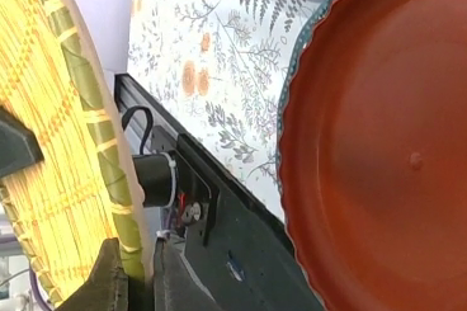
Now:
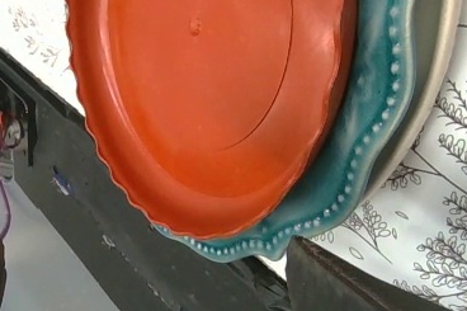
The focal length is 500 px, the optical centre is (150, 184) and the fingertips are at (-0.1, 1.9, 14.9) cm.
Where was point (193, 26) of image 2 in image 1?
[414, 161]
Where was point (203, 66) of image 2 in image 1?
[420, 199]
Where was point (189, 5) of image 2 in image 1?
[412, 143]
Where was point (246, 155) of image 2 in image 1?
[461, 291]
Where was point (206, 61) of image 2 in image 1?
[424, 195]
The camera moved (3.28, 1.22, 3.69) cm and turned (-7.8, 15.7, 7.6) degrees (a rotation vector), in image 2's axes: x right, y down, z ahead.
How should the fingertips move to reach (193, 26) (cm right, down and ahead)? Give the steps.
Same point in image 1: (414, 161)
Lens distortion: small
Corrected for the turn = (414, 161) rotated by (7.8, -15.7, -7.6) degrees = (252, 74)
Parallax in x = 252 − 193 = 59 px
Pixels from centre = 252 − 150 = 102 px
Depth = (focal length × move right − pixels from centre × move ahead) / parallax = (500 × 3.28 − 102 × 3.69) / 59 = (1640 − 376.38) / 59 = 1263.62 / 59 = 21.4 cm
Right of the camera = (x − centre x) × depth / focal length = (193 − 150) × 21.4 / 500 = 1.8 cm
Down from the camera = (y − centre y) × depth / focal length = (26 − 184) × 21.4 / 500 = -6.8 cm
From the fingertips = (right, down, depth) − fingertips = (1.8, -6.8, 21.4) − (-0.1, 1.9, 14.9) = (1.9, -8.7, 6.5) cm
Is that point where the fingertips would close? no
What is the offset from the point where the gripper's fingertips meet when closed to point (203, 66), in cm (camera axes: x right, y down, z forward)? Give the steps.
Same point in image 1: (420, 199)
Lens distortion: small
Corrected for the turn = (420, 199) rotated by (7.8, -15.7, -7.6) degrees = (260, 108)
Parallax in x = 260 − 203 = 57 px
Pixels from centre = 260 − 150 = 110 px
Depth = (focal length × move right − pixels from centre × move ahead) / parallax = (500 × 3.28 − 110 × 3.69) / 57 = (1640 − 405.9) / 57 = 1234.1 / 57 = 21.7 cm
Right of the camera = (x − centre x) × depth / focal length = (203 − 150) × 21.7 / 500 = 2.3 cm
Down from the camera = (y − centre y) × depth / focal length = (66 − 184) × 21.7 / 500 = -5.1 cm
From the fingertips = (right, down, depth) − fingertips = (2.3, -5.1, 21.7) − (-0.1, 1.9, 14.9) = (2.4, -7.0, 6.8) cm
Is that point where the fingertips would close? no
